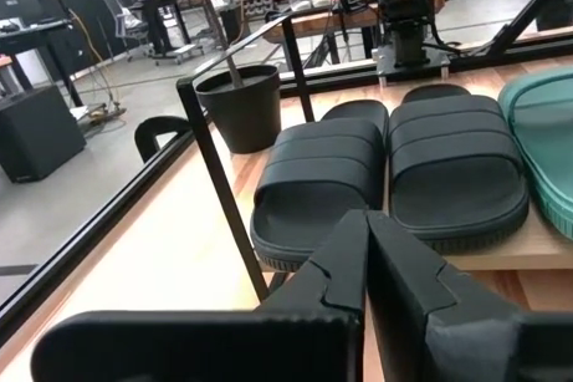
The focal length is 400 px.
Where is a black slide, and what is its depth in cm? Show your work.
Position in the image: (458, 172)
Endpoints: (391, 175), (524, 172)
Size in pixels = sqrt((524 - 391)^2 + (175 - 172)^2) = 133 px
True size: about 8.8 cm
Distance from the camera = focal length * true size / size in pixels = 400 * 8.8 / 133 = 26.5 cm
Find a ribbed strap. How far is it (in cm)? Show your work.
Position in the image: (471, 144)
Endpoints: (392, 159), (517, 150)
Size in pixels = sqrt((517 - 392)^2 + (159 - 150)^2) = 125 px
True size: about 8.5 cm
Distance from the camera = focal length * true size / size in pixels = 400 * 8.5 / 125 = 27.2 cm
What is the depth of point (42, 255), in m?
2.133
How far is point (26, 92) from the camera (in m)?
3.194
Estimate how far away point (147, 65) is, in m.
5.431
